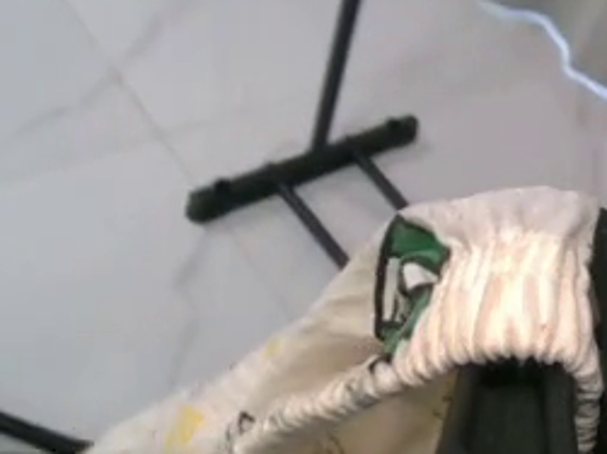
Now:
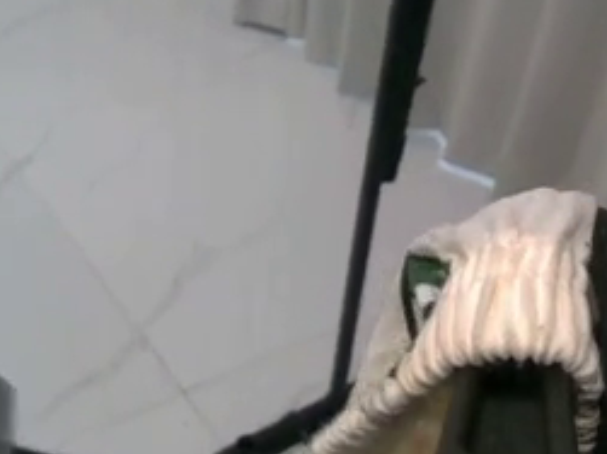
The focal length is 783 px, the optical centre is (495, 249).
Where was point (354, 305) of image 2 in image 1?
[341, 54]
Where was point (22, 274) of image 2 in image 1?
out of view
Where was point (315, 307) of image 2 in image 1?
[298, 70]
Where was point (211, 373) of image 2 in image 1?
[188, 119]
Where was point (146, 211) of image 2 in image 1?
out of view
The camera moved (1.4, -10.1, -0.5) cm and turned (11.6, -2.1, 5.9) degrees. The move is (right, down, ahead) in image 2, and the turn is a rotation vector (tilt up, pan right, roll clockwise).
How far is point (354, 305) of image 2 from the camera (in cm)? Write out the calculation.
In image 1: (341, 54)
Lens distortion: small
Without the rotation = (341, 54) rotated by (-11.6, 2.1, -5.9) degrees = (364, 232)
Parallax in y = 232 - 305 = -73 px
Pixels from centre = 232 - 249 = -17 px
Depth = (focal length * move down - pixels from centre * move ahead) / parallax = (783 * (-10.1) - (-17) * (-0.5)) / (-73) = (-7908.3 - 8.5) / (-73) = -7916.8 / (-73) = 108.4 cm
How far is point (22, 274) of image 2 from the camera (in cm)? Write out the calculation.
In image 1: out of view, so can't triangulate
Estimated depth ~ 125.4 cm
